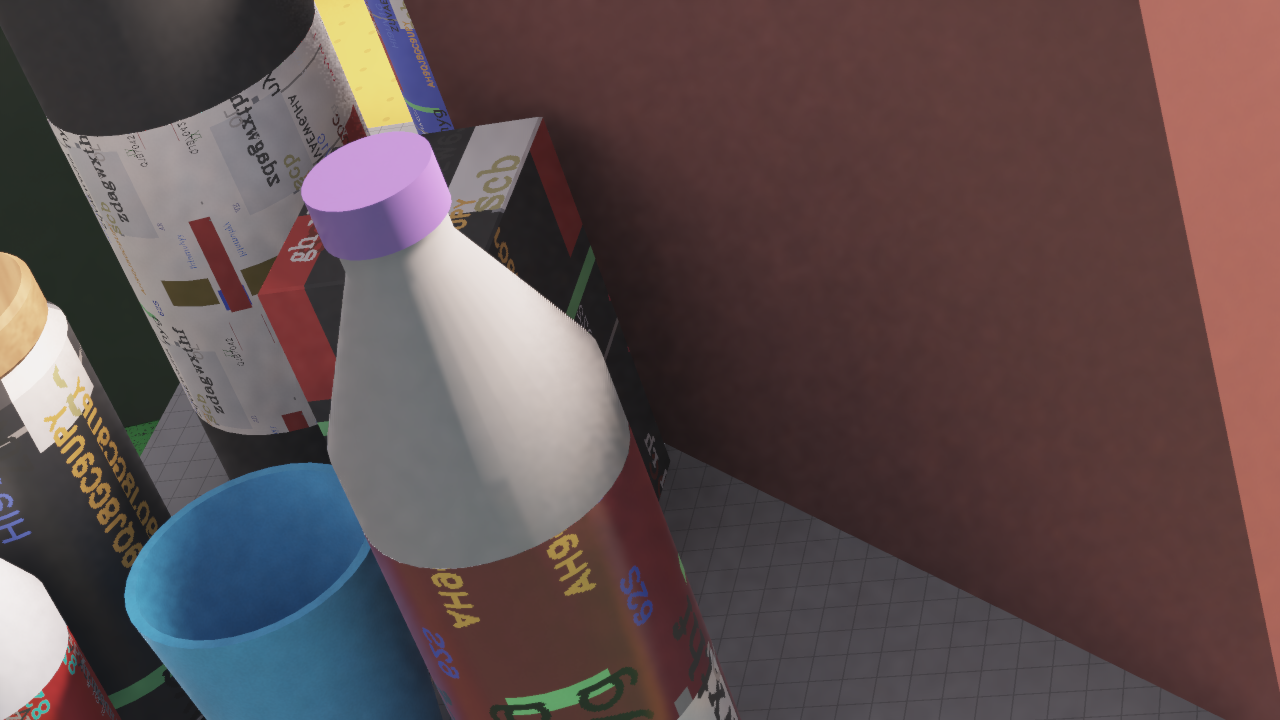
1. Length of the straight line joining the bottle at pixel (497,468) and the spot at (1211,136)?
16.9 cm
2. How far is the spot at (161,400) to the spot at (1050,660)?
206.8 cm
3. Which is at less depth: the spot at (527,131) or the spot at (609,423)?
the spot at (609,423)
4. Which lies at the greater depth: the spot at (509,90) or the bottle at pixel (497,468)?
the spot at (509,90)
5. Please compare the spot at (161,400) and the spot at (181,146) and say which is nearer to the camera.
the spot at (181,146)
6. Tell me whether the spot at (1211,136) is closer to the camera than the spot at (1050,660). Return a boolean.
true
